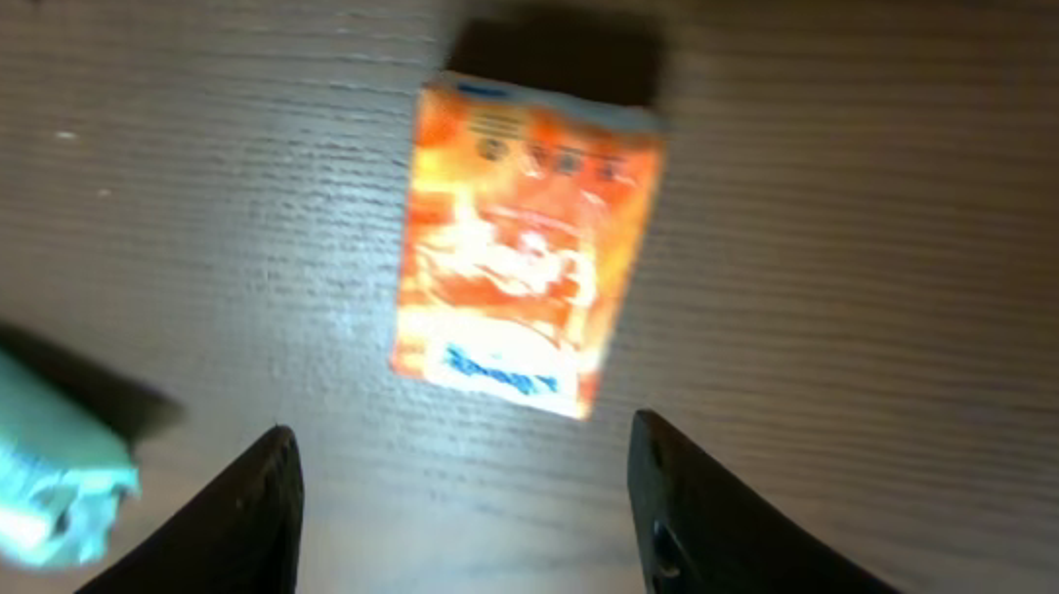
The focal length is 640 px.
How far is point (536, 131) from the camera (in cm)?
12.7
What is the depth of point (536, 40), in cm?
14.6
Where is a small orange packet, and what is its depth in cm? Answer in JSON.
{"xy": [536, 161], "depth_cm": 12.8}
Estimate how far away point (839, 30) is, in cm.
13.7
